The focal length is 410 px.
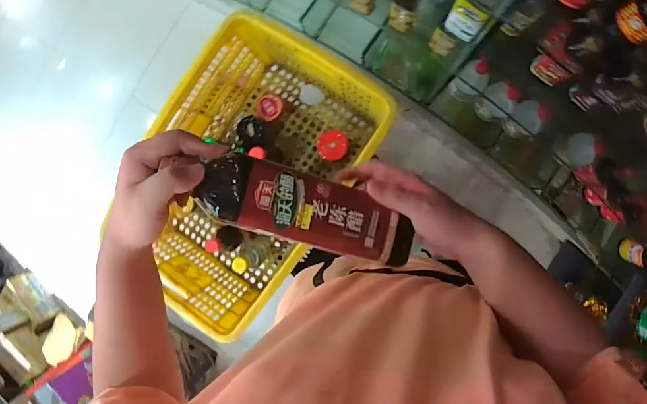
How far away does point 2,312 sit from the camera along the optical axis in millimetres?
1391

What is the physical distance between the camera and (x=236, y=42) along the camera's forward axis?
2.546 ft

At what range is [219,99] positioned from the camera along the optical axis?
90.3 centimetres

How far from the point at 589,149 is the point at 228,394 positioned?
102.6cm

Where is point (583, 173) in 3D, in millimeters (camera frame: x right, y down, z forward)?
(717, -95, 948)

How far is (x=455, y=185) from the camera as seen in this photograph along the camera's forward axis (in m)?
1.697

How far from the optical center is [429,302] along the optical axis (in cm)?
39.8

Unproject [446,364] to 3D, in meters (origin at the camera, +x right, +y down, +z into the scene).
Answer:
(0.101, 0.128, 0.298)

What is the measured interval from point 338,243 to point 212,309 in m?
0.538

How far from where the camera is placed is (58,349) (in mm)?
1318

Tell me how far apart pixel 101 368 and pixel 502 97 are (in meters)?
0.974

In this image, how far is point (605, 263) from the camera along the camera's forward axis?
3.821ft

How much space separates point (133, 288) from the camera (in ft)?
1.136

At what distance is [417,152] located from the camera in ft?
4.991

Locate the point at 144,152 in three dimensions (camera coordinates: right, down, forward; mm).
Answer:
(-151, -44, 320)
